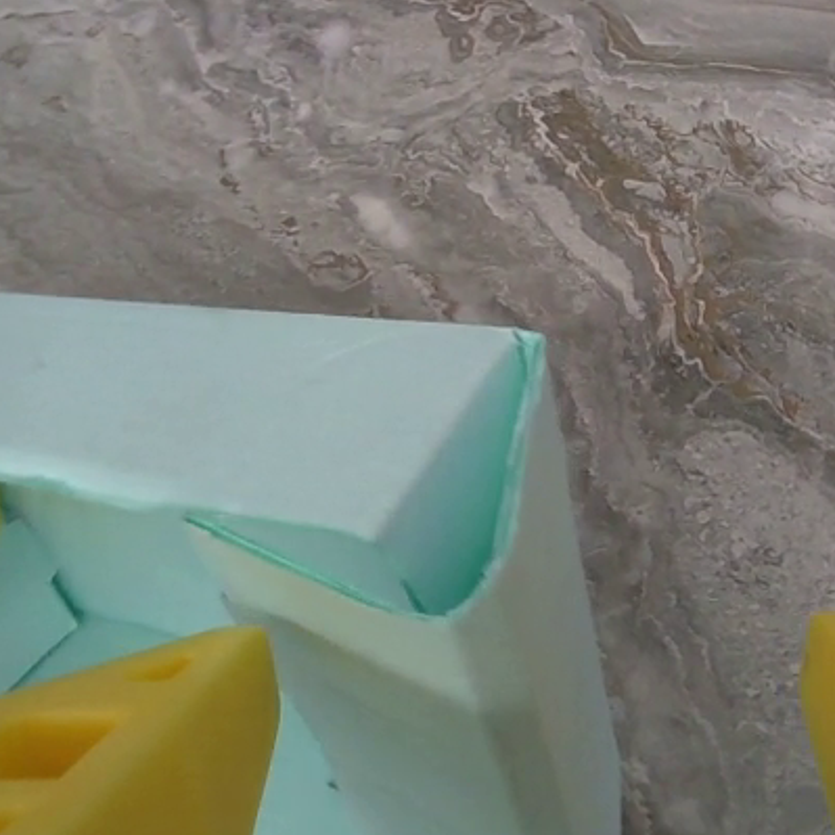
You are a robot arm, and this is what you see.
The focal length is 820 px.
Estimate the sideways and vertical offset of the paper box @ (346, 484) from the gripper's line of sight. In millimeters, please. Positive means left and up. (20, 23)
